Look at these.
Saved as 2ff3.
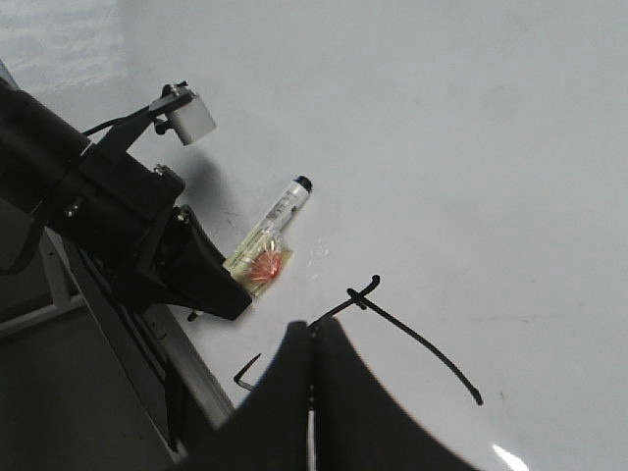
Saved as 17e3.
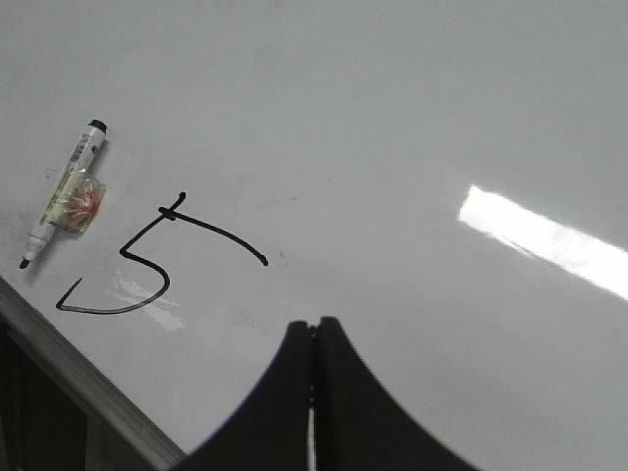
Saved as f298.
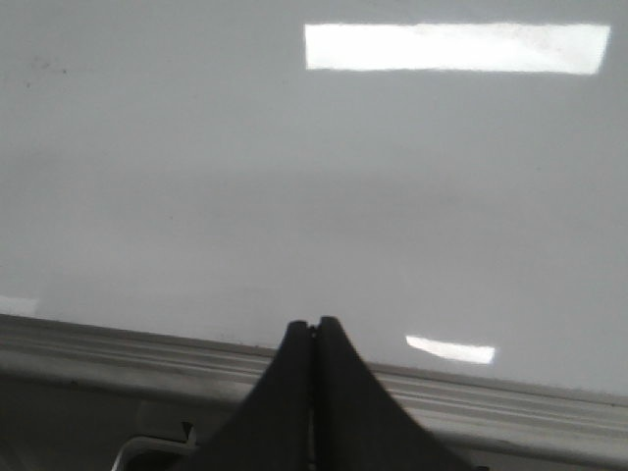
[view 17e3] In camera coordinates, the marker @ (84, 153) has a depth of 0.400 meters.
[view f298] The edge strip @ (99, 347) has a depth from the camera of 0.188 meters.
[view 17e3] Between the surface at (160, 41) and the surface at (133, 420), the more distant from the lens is the surface at (160, 41).
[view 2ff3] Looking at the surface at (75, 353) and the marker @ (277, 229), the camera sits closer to the marker @ (277, 229).
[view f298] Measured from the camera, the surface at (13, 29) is 0.189 meters away.
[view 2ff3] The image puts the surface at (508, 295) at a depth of 0.283 meters.
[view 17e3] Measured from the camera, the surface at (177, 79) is 0.435 meters away.
